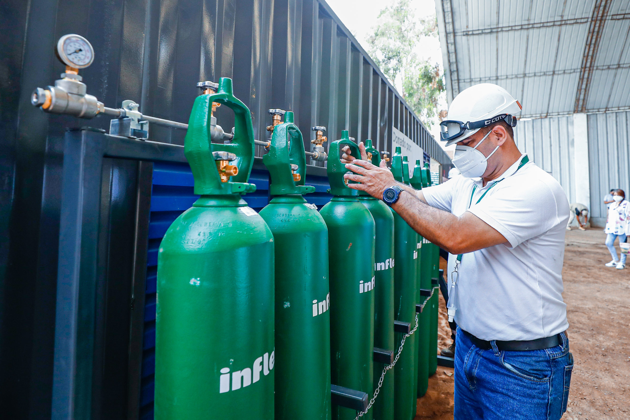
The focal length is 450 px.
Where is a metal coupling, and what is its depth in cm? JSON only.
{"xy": [67, 98], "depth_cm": 80.4}
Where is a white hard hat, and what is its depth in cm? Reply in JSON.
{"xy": [477, 111], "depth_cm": 141.0}
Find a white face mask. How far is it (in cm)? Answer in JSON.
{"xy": [472, 160], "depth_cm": 145.7}
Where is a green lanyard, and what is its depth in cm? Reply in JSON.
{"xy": [484, 194], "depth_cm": 140.3}
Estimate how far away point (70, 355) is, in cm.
85.1
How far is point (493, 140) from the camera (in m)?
1.423
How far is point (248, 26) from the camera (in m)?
1.445
